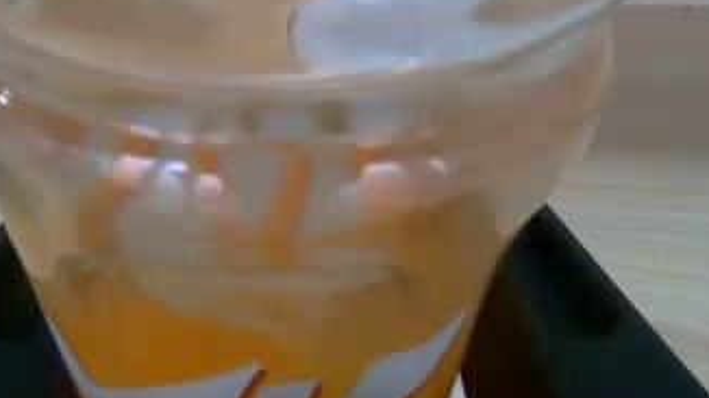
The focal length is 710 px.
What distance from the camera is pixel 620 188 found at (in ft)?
0.968

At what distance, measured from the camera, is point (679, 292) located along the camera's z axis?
0.846 ft

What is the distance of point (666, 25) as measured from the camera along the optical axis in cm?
39.1

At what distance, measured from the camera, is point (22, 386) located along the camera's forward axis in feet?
0.242

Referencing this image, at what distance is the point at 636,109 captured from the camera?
334 mm

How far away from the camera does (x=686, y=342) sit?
0.244 m

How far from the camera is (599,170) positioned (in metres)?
0.302

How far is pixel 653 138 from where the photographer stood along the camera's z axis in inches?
12.58

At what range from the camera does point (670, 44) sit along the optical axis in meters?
0.376
